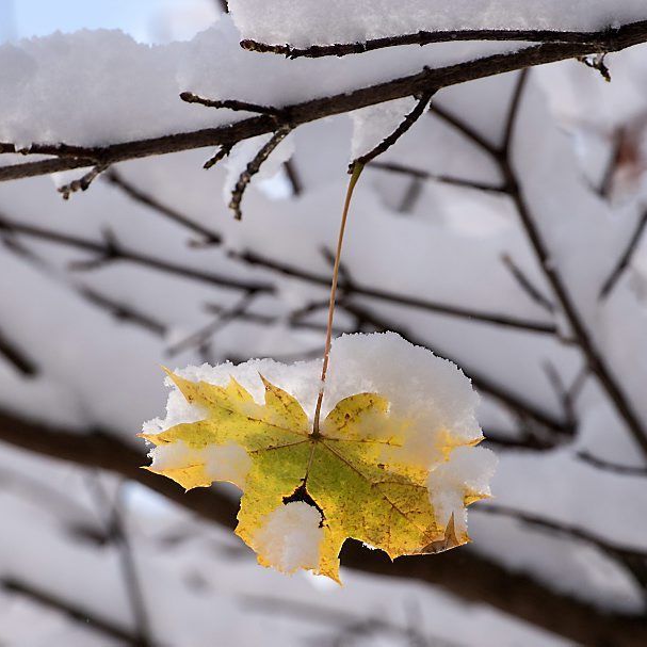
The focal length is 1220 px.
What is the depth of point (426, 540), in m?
0.382
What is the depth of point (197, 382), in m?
0.390
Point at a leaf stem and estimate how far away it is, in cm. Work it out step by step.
Location: (333, 293)
Opposite edges: (313, 436), (354, 163)
Span in pixels = sqrt((354 - 313)**2 + (436 - 163)**2) = 276 px
True span ~ 9.1 cm
Distance = focal length * true span / span in pixels = 1220 * 9.1 / 276 = 40.2 cm
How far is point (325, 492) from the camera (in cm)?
39.9
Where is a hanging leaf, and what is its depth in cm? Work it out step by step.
Location: (322, 473)
Opposite edges: (143, 435), (485, 496)
Span in pixels = sqrt((485 - 143)**2 + (496 - 435)**2) = 347 px
True span ~ 11.3 cm
Distance = focal length * true span / span in pixels = 1220 * 11.3 / 347 = 39.7 cm
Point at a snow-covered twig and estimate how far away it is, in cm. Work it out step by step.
Location: (255, 168)
Opposite edges: (229, 208), (285, 124)
Span in pixels = sqrt((285 - 229)**2 + (208 - 124)**2) = 101 px
True span ~ 3.3 cm
Distance = focal length * true span / span in pixels = 1220 * 3.3 / 101 = 39.9 cm
